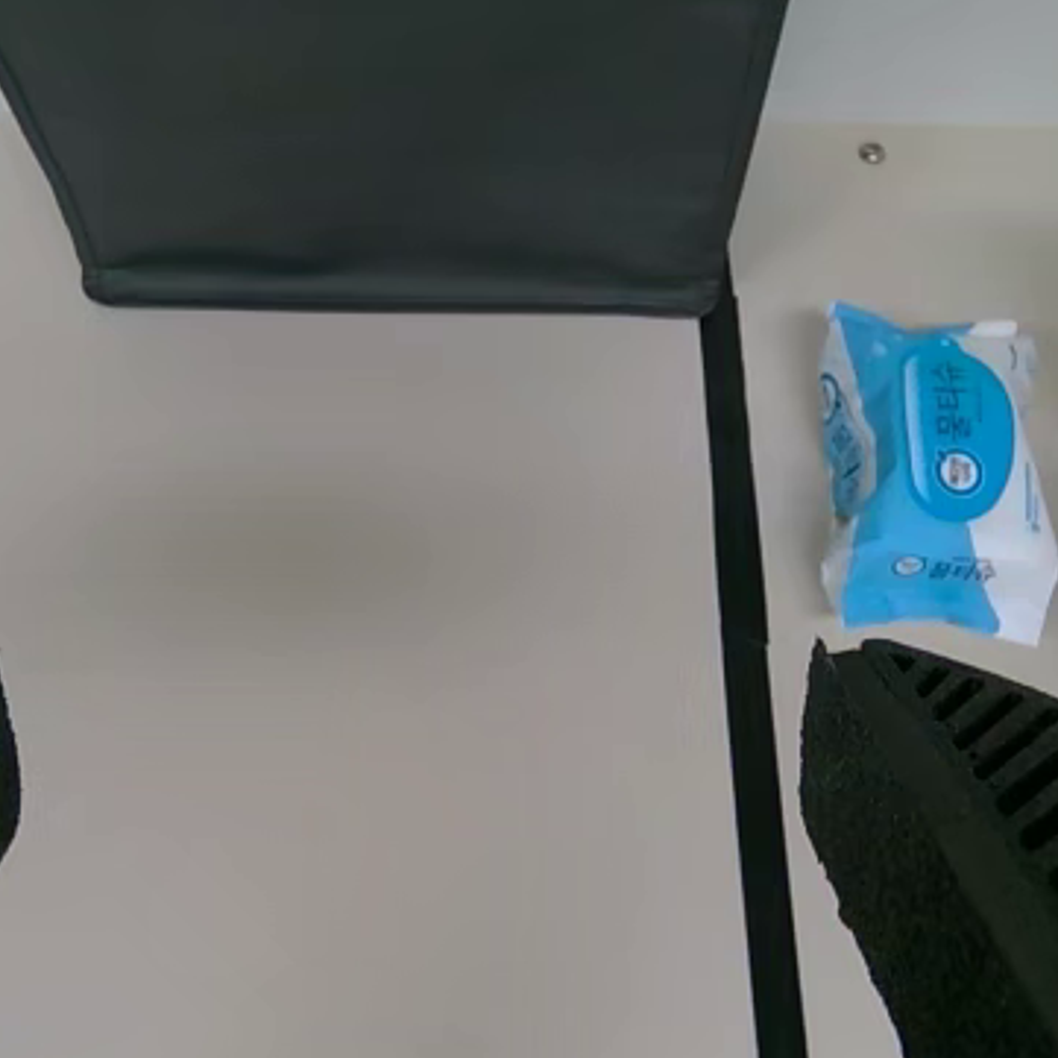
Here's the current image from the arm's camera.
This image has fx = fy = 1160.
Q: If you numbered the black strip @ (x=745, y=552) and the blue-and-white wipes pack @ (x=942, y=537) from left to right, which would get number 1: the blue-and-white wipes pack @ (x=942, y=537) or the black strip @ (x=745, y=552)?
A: The black strip.
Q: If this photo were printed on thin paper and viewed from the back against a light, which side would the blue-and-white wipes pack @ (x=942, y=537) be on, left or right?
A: Left.
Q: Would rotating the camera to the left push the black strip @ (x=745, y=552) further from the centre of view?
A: Yes.
